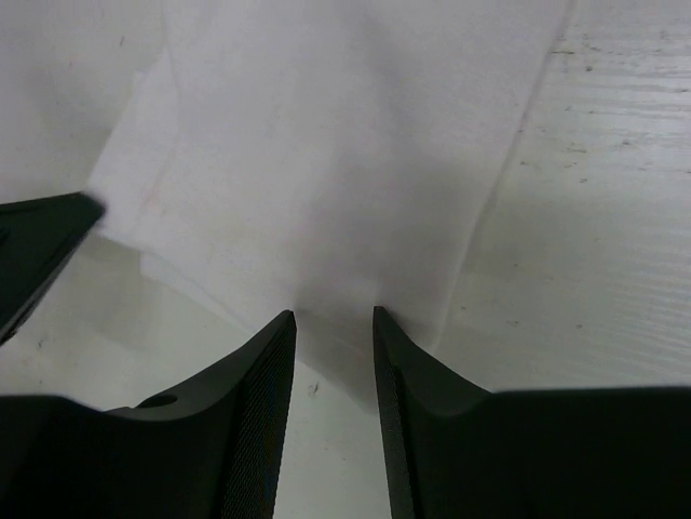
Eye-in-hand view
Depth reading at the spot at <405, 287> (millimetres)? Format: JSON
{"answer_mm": 164}
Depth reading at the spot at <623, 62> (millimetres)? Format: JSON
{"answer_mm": 119}
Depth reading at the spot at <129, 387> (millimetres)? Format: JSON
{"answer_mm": 280}
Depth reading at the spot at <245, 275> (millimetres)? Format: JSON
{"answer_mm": 204}
